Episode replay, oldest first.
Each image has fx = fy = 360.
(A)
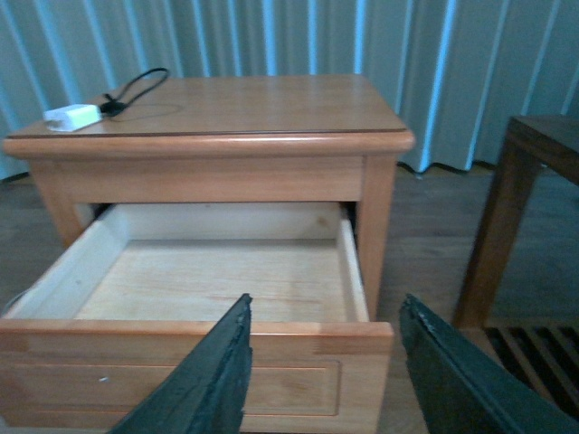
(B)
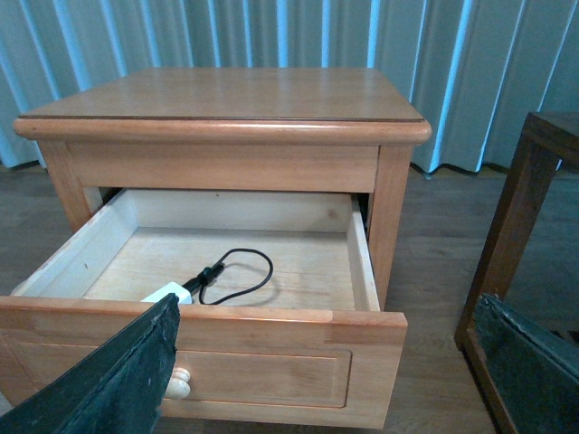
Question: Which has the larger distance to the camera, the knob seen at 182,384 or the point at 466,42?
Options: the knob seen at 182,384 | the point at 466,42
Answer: the point at 466,42

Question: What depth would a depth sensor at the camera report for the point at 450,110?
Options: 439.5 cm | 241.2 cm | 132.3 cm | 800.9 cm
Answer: 132.3 cm

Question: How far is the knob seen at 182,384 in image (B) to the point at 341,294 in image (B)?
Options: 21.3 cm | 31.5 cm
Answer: 21.3 cm

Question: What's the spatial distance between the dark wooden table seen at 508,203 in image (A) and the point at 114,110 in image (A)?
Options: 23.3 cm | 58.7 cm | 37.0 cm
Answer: 58.7 cm

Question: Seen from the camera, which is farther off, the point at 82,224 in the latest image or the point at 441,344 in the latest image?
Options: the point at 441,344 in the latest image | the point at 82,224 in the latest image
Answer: the point at 441,344 in the latest image

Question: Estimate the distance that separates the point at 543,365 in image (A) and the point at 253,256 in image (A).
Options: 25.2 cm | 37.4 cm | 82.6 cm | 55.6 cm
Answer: 55.6 cm

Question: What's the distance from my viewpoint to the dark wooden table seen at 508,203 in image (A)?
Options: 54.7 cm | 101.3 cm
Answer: 54.7 cm

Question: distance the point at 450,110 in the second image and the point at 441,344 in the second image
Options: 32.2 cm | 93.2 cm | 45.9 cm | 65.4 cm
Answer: 93.2 cm

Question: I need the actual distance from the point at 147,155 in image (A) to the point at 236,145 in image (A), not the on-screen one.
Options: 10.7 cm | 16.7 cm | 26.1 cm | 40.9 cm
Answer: 10.7 cm

